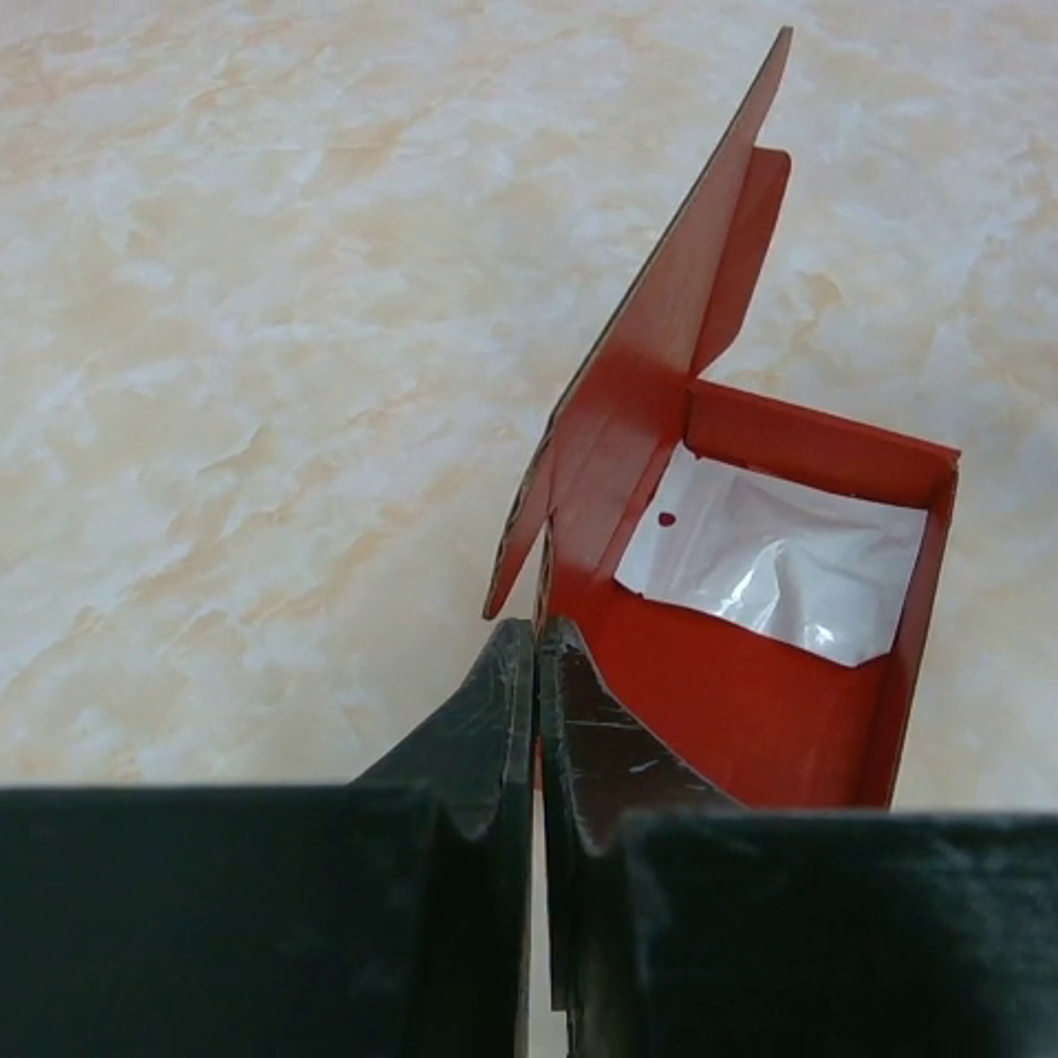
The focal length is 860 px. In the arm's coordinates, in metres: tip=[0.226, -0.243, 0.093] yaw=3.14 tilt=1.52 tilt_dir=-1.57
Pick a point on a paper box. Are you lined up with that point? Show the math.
Paper box: pixel (710, 688)
Spot straight below the gripper: (542, 804)
Gap right in the image ≈ 0.044 m
Gap up in the image ≈ 0.029 m
Image right, in the arm's axes = (cos(yaw), sin(yaw)) = (cos(3.14), sin(3.14)) = (-1.000, 0.002)
Image up, in the arm's axes = (-sin(yaw), cos(yaw)) = (-0.002, -1.000)
Move = gap right × image right + gap up × image up = 0.044 × (-1.000, 0.002) + 0.029 × (-0.002, -1.000) = (-0.044, -0.029) m
Goal = tip + move = (0.226, -0.243) + (-0.044, -0.029) = (0.182, -0.272) m
Distance to move = √((-0.044)² + (-0.029)²) = 0.053 m
Lined up (within 0.02 m)? 0.053 ≥ 0.02, so no
